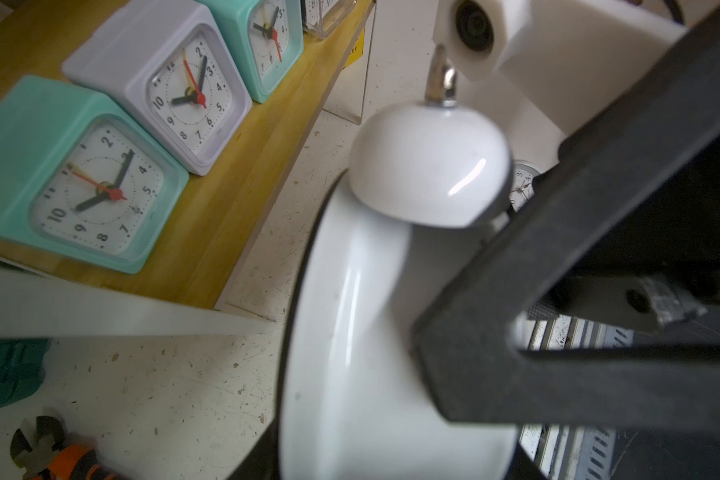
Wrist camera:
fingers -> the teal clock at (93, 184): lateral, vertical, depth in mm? left by 126 millimeters, up by 54 millimeters, forward by 51 millimeters
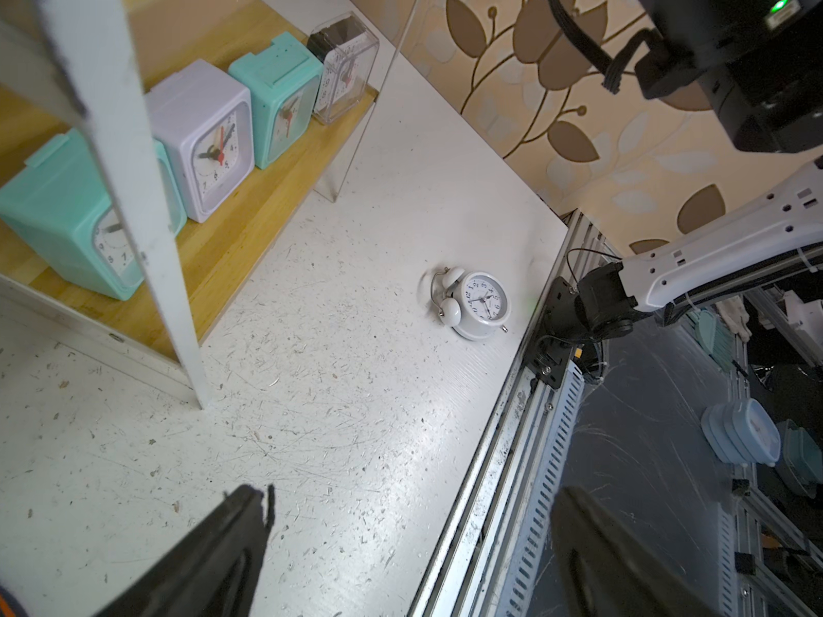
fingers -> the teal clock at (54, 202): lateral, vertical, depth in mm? left by 141 millimeters, up by 62 millimeters, forward by 77 millimeters
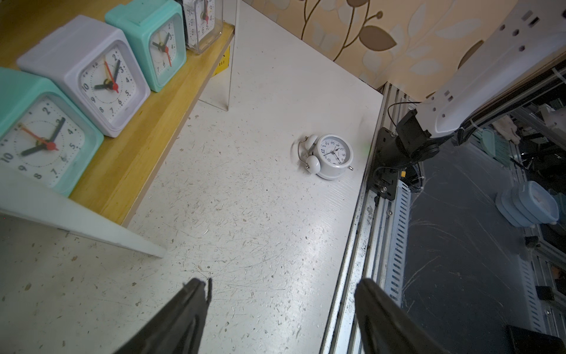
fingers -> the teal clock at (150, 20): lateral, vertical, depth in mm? left by 110 millimeters, up by 123 millimeters, forward by 140 millimeters
